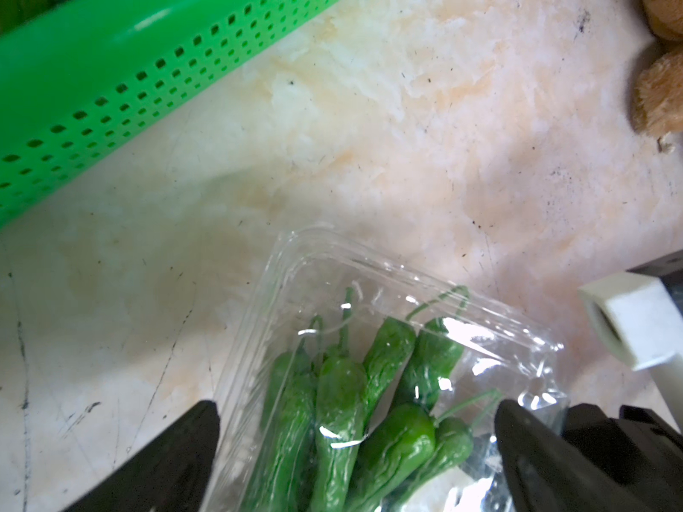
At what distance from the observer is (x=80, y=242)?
0.466ft

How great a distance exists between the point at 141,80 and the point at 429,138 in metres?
0.15

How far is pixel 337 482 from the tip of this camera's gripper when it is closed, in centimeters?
4.9

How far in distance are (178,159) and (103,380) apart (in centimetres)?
10.7

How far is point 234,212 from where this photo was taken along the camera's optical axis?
0.16m

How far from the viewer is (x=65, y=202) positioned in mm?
141

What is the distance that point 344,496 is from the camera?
127 millimetres

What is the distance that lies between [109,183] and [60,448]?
117mm

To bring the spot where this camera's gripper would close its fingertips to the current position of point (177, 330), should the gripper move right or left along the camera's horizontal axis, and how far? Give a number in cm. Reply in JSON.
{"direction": "left", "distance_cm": 8.8}

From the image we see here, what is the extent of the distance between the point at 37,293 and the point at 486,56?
0.955 ft

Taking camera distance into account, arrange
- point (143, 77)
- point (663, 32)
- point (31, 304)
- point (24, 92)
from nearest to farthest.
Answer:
1. point (24, 92)
2. point (143, 77)
3. point (31, 304)
4. point (663, 32)

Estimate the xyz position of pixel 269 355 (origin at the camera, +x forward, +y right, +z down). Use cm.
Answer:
(16.2, -3.9, 5.1)

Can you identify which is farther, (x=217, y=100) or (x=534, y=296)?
(x=534, y=296)

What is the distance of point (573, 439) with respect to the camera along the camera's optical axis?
0.15 meters

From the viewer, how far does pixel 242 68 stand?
160 millimetres

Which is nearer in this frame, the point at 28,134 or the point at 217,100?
the point at 28,134

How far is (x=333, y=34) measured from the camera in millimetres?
172

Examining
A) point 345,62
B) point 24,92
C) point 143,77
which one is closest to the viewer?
point 24,92

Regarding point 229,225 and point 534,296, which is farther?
point 534,296

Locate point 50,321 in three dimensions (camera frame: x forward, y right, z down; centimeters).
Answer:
(13.9, -13.3, 2.8)

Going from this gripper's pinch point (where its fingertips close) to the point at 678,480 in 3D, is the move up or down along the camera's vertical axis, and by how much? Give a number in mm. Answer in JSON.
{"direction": "down", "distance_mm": 39}

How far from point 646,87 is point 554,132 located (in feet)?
0.31

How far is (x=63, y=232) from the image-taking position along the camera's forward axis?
0.14 metres

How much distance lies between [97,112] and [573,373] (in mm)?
311

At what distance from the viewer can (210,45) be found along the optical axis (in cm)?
10.7

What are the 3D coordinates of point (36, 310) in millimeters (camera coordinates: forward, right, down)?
(138, -138, 23)

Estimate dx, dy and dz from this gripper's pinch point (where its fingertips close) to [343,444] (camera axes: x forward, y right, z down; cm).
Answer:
(2.9, -0.4, 2.6)
